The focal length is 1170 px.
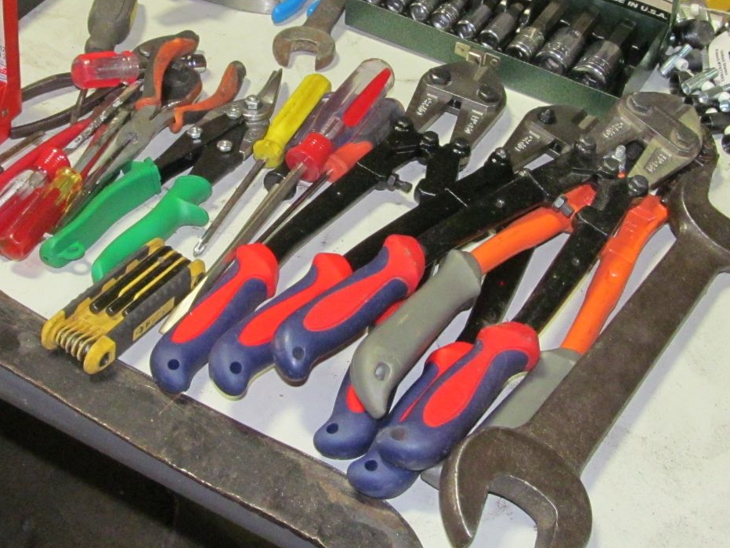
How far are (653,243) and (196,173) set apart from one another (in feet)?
1.36

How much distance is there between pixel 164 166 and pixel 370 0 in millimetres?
322

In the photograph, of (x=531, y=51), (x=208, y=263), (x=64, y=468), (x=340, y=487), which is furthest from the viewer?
(x=64, y=468)

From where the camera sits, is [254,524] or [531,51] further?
[531,51]

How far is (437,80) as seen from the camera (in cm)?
112

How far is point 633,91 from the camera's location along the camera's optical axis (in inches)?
47.5

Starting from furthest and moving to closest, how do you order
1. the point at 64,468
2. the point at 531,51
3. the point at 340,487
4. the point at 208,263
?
1. the point at 64,468
2. the point at 531,51
3. the point at 208,263
4. the point at 340,487

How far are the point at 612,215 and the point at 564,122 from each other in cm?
11

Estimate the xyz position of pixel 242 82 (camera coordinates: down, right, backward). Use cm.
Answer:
(-19, -12, -115)

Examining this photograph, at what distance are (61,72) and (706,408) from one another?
2.20 feet

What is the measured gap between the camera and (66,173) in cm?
100

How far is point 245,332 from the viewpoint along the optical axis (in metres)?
0.87

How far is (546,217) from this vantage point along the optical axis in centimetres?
101

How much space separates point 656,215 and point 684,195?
4 cm

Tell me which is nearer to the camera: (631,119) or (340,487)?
(340,487)

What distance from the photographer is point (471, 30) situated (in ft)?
3.95

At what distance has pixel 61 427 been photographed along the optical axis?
2.99 ft

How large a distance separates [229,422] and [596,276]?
0.34 metres

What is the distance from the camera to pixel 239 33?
4.02 feet

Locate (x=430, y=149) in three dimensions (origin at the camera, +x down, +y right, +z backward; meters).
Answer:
(-0.11, 0.06, -1.08)

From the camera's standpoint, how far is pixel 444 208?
1020 mm

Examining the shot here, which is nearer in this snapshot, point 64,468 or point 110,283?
point 110,283

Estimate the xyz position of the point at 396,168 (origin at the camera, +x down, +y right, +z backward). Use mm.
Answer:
(-96, 29, -1073)
